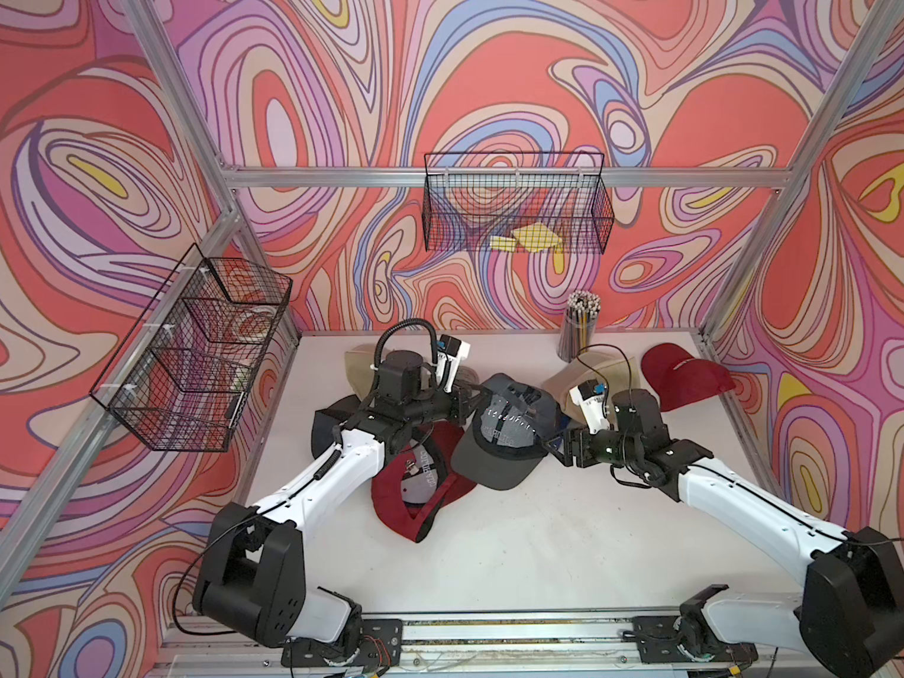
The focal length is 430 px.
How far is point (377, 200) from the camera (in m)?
0.977
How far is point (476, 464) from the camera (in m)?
0.894
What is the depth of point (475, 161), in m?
0.919
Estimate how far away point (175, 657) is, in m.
0.743
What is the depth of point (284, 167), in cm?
90.8
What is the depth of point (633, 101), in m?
0.836
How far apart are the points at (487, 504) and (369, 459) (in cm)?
40.8
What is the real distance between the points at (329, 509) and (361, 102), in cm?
74.8
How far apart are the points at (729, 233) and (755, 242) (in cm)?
6.1
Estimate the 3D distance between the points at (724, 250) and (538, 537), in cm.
82.5
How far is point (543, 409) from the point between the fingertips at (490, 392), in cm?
11.0
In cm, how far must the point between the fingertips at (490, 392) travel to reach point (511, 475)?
21.8
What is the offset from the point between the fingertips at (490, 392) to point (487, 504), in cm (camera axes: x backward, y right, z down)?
-10.9, -0.5, 24.0
